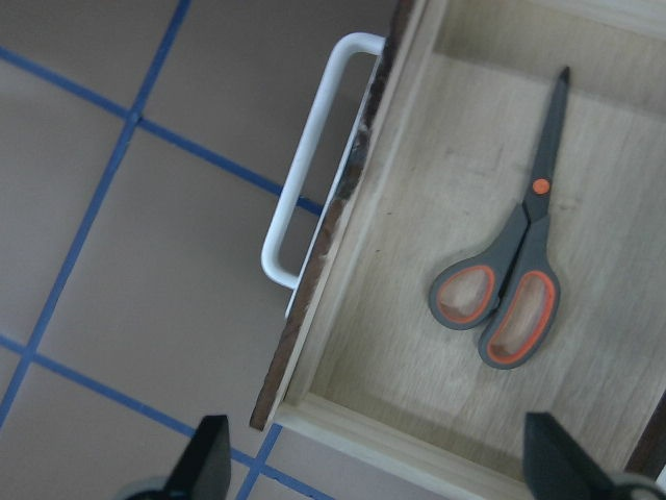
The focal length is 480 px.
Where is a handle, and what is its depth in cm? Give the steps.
Location: (518, 327)
Endpoints: (508, 286), (557, 308)
Span in the image = √((557 - 508)² + (308 - 286)²) = 54 px
Actual span ≈ 3.3 cm
Depth = focal length · actual span / span in the image = 480 · 3.3 / 54 = 29.3 cm
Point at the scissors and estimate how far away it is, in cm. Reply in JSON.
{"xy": [507, 283], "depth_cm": 31.5}
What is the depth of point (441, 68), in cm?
32.8
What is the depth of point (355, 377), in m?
0.34
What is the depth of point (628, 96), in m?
0.31
